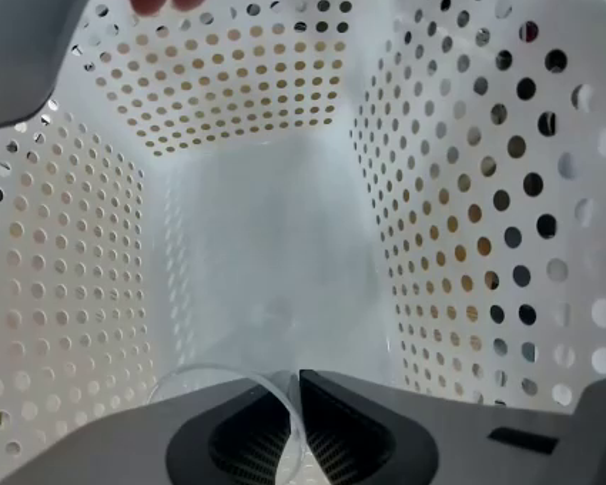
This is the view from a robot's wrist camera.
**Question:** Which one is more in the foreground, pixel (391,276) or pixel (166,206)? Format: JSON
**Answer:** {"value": "pixel (391,276)"}

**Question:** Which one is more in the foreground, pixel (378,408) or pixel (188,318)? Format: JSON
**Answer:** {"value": "pixel (378,408)"}

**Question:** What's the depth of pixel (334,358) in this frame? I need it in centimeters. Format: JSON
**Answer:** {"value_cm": 18}

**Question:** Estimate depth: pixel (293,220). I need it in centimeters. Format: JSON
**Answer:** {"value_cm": 21}

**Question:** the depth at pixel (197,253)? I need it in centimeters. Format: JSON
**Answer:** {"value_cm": 20}

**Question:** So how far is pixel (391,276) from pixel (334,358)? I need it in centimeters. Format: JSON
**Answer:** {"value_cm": 9}

